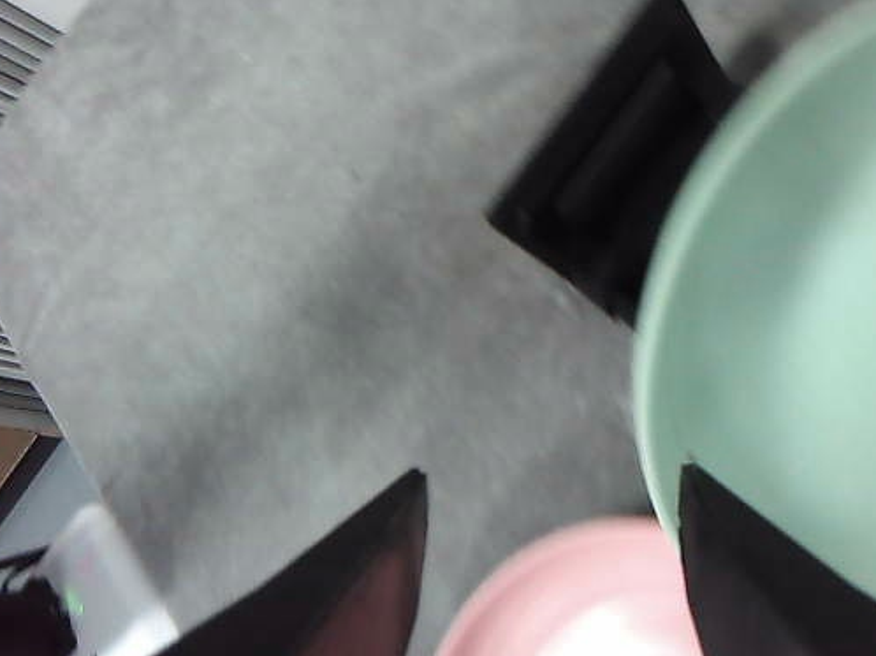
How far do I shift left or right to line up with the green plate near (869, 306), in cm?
Right 9.9 centimeters

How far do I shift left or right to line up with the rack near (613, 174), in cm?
Right 2.6 centimeters

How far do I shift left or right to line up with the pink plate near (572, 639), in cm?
Right 0.9 centimeters

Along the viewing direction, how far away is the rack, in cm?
Roughly 33.0 centimeters

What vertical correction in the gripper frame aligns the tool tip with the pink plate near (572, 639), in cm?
Down 18.2 centimeters

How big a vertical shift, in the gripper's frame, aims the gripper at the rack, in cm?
Up 0.3 centimeters

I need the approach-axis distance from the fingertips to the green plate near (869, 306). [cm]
Roughly 12.5 centimeters

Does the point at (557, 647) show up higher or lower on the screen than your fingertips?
Lower

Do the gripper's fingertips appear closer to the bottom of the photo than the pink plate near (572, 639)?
No

